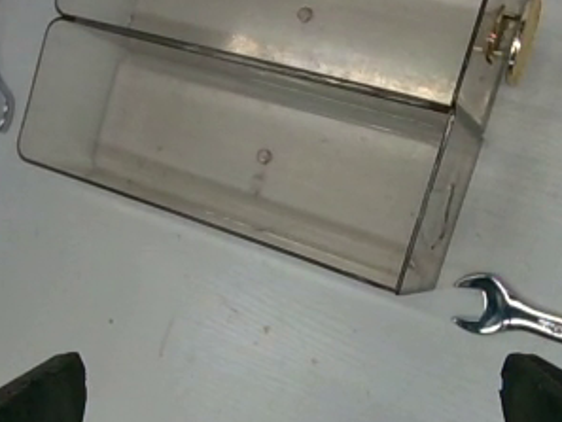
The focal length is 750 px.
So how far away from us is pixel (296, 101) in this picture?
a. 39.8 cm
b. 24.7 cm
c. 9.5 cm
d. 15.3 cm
a
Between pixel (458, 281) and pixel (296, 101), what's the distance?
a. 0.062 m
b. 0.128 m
b
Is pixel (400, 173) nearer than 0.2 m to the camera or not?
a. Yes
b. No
b
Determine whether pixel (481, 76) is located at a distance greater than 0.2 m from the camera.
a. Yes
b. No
a
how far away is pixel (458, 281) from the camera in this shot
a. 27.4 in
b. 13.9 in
b
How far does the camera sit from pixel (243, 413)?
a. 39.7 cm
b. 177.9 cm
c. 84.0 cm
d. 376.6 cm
a
